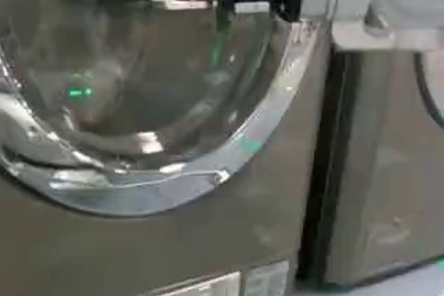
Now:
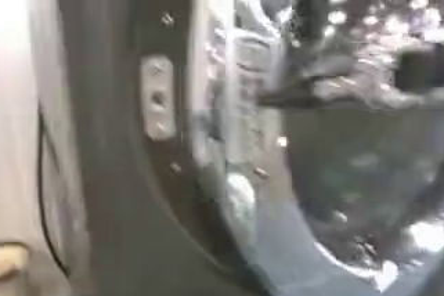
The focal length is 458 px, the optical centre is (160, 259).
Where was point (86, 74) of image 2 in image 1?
out of view
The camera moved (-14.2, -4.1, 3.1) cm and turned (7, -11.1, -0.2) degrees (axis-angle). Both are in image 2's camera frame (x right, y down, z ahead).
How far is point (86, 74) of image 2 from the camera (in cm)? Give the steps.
In image 1: out of view, so can't triangulate
Depth by eye ≈ 48.7 cm
